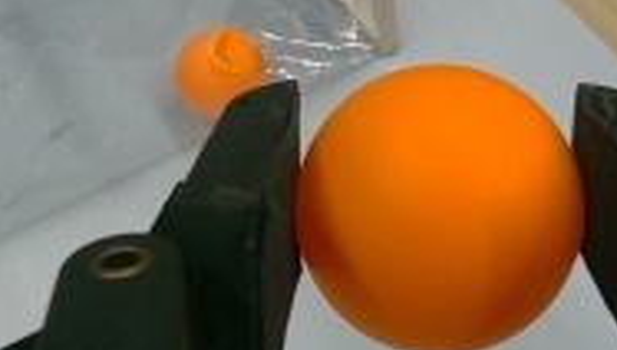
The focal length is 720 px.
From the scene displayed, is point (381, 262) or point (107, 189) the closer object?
point (381, 262)

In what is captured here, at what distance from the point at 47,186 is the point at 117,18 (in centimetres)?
9.3

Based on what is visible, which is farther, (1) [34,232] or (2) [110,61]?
(2) [110,61]

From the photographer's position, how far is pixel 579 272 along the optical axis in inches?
12.21

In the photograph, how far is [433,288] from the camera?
8.3 centimetres

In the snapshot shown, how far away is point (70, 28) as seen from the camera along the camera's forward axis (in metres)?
0.352

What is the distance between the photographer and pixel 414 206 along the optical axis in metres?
0.082

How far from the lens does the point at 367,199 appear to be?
0.085 m

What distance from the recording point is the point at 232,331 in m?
0.076

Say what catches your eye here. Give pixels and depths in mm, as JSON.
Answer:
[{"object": "orange ball", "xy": [440, 206], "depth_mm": 82}]

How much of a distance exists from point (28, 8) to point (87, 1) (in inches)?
1.08

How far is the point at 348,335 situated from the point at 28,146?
0.520ft

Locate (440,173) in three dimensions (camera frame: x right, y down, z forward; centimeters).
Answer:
(1.5, 0.0, 8.2)

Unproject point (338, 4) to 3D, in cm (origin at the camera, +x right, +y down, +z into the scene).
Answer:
(1.6, -8.9, 36.9)

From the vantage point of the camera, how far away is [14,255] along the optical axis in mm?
300

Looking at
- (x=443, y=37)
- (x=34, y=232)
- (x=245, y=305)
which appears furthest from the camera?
(x=443, y=37)

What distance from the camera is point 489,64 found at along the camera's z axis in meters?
0.360

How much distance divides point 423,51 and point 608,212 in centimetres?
28.6
